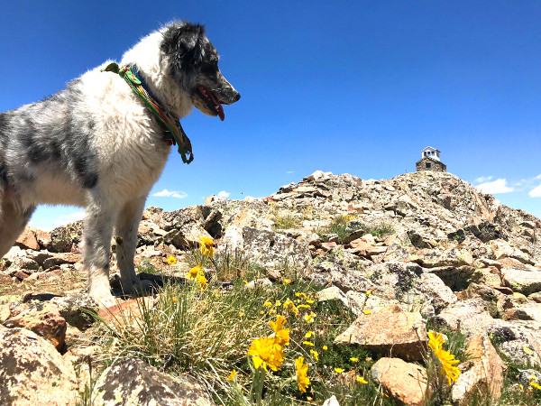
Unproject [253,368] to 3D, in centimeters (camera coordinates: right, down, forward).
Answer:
(-9, 85, 180)

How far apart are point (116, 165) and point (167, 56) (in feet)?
4.35

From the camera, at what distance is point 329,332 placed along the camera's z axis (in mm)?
2994

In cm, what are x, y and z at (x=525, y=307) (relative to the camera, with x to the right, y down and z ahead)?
(323, 132, 445)

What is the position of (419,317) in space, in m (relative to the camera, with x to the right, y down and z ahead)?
(1.17, 0.90, 2.76)

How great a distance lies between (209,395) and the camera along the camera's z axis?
1.96 m

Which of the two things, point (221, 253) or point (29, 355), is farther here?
point (221, 253)

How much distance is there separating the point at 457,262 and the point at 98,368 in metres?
5.32

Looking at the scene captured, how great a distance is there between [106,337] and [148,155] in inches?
73.5

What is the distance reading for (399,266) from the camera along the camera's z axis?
4.70m

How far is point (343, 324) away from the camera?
311 centimetres

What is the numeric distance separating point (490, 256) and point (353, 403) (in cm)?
676

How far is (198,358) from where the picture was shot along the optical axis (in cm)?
216

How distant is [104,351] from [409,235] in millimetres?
7008

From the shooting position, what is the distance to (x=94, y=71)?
3.95 meters

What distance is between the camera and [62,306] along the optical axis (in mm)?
2746

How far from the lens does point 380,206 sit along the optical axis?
48.7ft

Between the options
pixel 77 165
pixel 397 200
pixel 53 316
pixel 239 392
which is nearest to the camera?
pixel 239 392

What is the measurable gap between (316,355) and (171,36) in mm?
3478

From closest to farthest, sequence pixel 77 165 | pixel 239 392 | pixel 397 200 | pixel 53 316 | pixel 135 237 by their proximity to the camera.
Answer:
1. pixel 239 392
2. pixel 53 316
3. pixel 77 165
4. pixel 135 237
5. pixel 397 200

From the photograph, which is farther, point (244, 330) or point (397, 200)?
point (397, 200)

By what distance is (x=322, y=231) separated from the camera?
8.41 meters

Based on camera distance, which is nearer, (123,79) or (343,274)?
(123,79)
